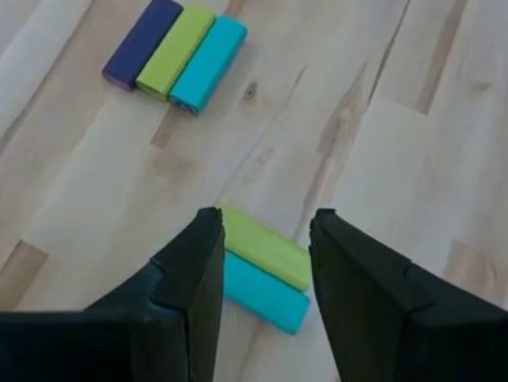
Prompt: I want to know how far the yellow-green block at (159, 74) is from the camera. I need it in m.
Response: It's 0.297 m away.

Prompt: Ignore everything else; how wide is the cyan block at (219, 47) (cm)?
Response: Maybe 2.7 cm.

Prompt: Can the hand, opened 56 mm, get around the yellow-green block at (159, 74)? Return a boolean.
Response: true

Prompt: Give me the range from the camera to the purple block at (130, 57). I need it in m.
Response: It's 0.300 m away.

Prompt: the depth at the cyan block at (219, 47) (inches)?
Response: 12.0 in or so.

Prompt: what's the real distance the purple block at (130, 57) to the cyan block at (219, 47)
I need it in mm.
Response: Somewhere around 65 mm.

